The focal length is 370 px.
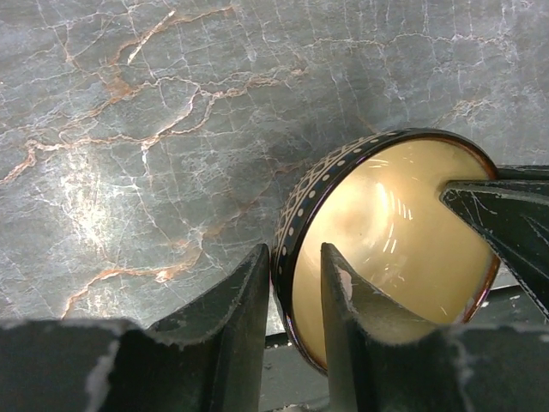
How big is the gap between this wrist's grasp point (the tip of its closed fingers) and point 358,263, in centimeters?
5.8

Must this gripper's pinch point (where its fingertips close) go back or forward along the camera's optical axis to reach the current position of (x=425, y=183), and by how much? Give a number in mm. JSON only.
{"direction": "forward", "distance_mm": 23}

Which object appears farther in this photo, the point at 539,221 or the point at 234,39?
the point at 234,39

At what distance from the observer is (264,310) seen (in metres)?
0.123

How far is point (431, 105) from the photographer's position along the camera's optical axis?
212mm

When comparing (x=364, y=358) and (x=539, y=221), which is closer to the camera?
(x=364, y=358)

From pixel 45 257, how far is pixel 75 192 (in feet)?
0.109

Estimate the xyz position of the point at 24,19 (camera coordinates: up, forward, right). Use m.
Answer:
(0.081, 0.166, -0.108)

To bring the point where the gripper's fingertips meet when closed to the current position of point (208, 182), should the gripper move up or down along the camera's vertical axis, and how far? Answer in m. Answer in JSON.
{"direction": "up", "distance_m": 0.031}

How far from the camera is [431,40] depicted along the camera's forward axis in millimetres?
208

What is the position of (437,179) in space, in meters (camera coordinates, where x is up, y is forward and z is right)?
(0.012, 0.166, 0.076)

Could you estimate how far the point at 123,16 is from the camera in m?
0.174

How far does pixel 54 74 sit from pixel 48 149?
0.034 metres

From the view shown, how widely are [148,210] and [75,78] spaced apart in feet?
0.222

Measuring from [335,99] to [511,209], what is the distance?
10.3 cm

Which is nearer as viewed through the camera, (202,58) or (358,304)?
(358,304)

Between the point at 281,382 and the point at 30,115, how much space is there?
0.608ft

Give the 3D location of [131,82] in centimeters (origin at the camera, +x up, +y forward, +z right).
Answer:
(5.8, 17.8, -6.7)

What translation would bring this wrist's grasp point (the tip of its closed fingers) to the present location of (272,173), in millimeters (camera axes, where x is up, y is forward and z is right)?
(36, 48, -9)

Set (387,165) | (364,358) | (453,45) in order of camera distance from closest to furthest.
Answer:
(364,358) < (387,165) < (453,45)

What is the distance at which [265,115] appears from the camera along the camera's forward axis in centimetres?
19.3

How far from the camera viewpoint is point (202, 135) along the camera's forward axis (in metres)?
0.187

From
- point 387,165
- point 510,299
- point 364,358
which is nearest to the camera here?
point 364,358

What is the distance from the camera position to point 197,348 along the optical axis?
0.047m

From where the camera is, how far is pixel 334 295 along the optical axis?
9.3cm

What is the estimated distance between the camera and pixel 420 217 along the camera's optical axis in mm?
183
